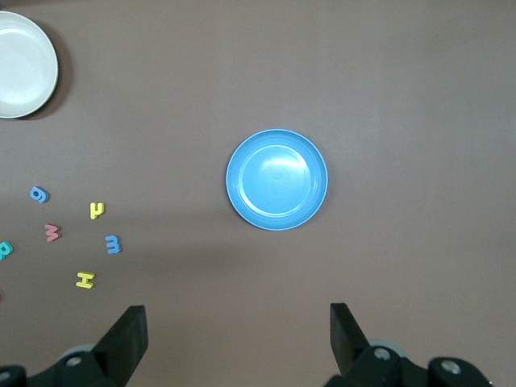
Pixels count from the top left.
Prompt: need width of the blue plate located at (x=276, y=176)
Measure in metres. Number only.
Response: 0.196

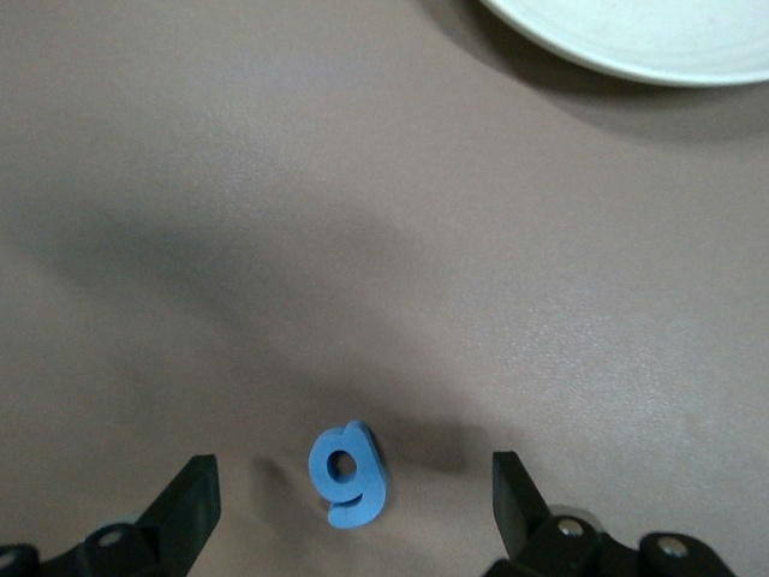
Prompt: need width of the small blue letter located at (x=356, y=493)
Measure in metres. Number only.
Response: 0.024

